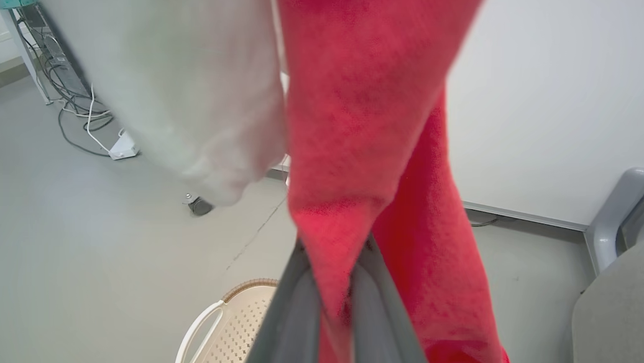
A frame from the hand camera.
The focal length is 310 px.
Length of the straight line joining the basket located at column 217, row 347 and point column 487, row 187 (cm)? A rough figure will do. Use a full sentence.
The direct distance between the basket located at column 217, row 347 and point column 487, row 187 works out to 59 centimeters.
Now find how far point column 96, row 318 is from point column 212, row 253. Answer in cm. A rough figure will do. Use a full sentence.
The Euclidean distance from point column 212, row 253 to point column 96, row 318 measures 26 centimeters.
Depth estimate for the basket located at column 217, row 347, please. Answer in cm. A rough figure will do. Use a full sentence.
The z-distance from the camera to the basket located at column 217, row 347 is 47 centimeters.
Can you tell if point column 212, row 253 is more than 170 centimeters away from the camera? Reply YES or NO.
NO
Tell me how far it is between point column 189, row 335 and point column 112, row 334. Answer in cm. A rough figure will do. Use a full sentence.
The distance from point column 189, row 335 to point column 112, row 334 is 30 centimeters.
